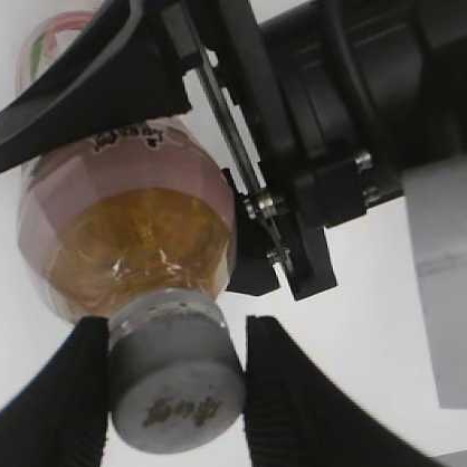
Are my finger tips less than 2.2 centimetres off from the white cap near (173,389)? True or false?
True

